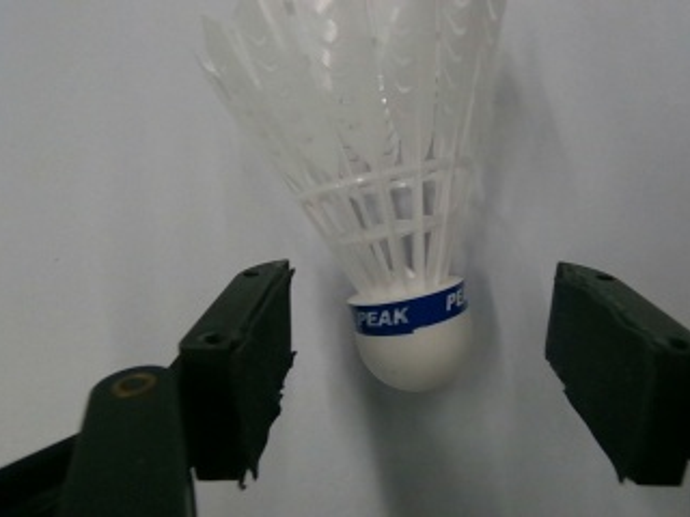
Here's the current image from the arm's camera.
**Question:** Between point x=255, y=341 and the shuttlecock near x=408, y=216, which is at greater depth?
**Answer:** the shuttlecock near x=408, y=216

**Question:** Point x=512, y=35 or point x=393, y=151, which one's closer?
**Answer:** point x=393, y=151

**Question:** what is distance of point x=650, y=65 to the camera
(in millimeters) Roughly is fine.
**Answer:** around 120 millimeters

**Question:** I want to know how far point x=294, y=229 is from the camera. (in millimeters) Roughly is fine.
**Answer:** around 131 millimeters

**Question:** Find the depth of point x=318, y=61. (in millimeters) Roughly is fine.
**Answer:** around 90 millimeters

